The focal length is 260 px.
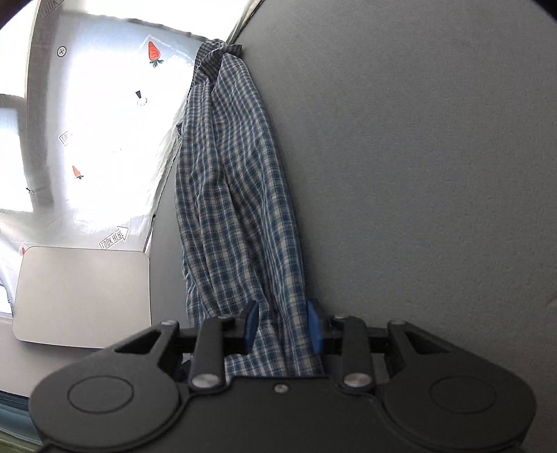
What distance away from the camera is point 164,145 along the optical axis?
695 mm

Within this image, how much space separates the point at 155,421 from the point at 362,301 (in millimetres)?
121

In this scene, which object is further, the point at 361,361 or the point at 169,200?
the point at 169,200

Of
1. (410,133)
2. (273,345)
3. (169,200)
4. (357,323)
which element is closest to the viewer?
(357,323)

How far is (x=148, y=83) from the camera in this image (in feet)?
1.614

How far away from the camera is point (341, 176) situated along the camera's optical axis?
0.534ft

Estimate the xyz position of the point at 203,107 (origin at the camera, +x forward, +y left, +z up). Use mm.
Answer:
(314, 113, 188)

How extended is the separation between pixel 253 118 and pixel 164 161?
611 mm

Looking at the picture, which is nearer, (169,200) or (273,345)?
(273,345)

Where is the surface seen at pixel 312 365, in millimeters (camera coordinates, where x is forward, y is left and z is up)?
(128, -15, -66)

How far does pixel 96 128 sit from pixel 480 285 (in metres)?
0.826

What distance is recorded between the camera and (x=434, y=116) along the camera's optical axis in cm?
10.8

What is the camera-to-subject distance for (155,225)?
859 mm

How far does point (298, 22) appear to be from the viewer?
0.241m

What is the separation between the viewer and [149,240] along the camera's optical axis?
0.944 meters

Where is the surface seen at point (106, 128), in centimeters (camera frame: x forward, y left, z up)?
(54.9, 50.1, 32.0)

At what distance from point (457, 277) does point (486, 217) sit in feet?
0.096

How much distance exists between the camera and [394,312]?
0.119 metres

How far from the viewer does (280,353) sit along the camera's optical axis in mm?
146

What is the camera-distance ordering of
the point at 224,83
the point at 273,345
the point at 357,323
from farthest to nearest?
the point at 224,83, the point at 273,345, the point at 357,323

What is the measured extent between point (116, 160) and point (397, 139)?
82.8cm

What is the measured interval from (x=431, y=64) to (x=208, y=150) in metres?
0.229

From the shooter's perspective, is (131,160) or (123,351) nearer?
(123,351)
